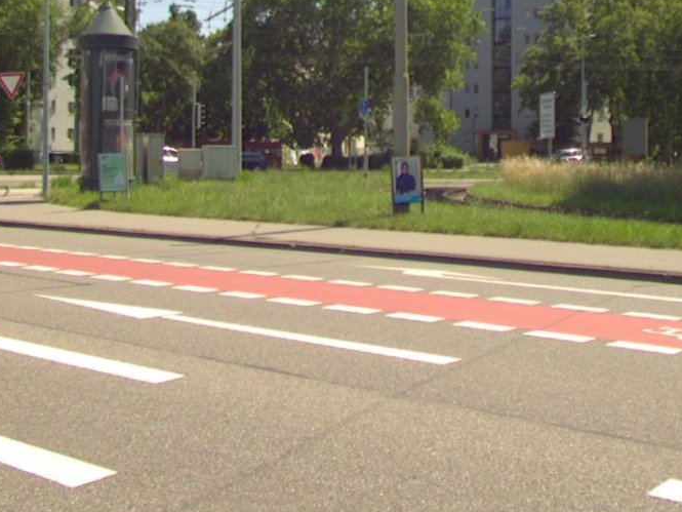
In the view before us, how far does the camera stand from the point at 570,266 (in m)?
13.6

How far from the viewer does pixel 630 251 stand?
1482cm

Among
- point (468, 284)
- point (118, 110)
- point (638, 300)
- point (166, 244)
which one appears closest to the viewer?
point (638, 300)

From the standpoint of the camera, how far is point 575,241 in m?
15.9

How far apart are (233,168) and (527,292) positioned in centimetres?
2430

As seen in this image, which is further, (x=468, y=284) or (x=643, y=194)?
(x=643, y=194)

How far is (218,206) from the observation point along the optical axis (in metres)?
22.6

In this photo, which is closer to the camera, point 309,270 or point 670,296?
point 670,296

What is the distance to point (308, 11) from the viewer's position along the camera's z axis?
70.8 metres

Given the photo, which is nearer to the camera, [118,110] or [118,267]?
[118,267]

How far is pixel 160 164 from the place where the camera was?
31122 millimetres

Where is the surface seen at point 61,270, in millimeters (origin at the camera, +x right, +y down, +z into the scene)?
(-3458, 168, 12623)

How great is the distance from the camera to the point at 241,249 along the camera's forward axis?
16911mm

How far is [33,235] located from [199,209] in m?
3.68

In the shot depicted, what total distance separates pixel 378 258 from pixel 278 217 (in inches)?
202

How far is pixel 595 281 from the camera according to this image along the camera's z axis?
12592mm

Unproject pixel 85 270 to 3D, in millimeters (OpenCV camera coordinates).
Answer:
(-3171, 163, 12693)

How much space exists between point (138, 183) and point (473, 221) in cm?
1332

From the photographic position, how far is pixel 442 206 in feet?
70.0

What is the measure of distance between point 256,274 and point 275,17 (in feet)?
200

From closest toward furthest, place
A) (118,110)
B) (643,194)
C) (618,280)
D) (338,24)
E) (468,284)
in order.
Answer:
(468,284) < (618,280) < (643,194) < (118,110) < (338,24)

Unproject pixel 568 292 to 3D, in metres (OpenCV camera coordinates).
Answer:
(2.44, 0.36, 11.32)

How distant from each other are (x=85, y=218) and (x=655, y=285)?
14.0 metres
